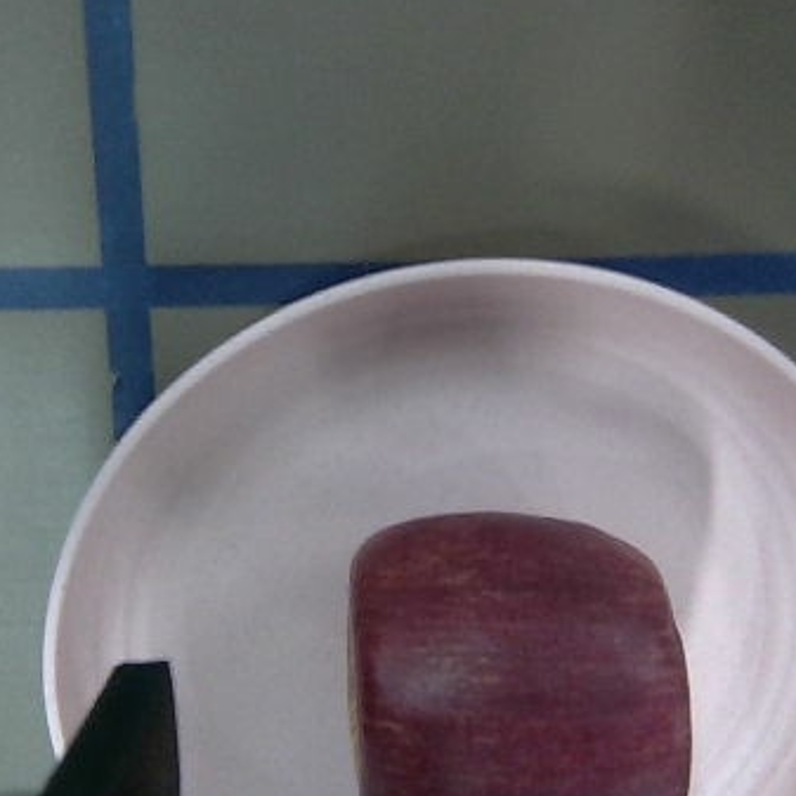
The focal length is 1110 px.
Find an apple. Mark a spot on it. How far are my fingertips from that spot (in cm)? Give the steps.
Where the fingertips would meet: pixel (505, 691), depth ~ 15.9 cm
Apple: pixel (518, 686), depth ~ 19.6 cm
Ahead = object depth - fingertip depth = 19.6 - 15.9 = 3.7 cm
Right of the fingertips ~ 0.5 cm
Down from the fingertips ~ 0.8 cm
Distance = sqrt(ahead**2 + right**2 + down**2) = sqrt(3.7**2 + 0.5**2 + 0.8**2) = 3.8 cm
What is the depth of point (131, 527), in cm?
24.2
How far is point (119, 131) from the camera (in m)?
0.236
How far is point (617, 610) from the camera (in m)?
0.207
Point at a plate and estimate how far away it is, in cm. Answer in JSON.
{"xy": [560, 390], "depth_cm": 25.1}
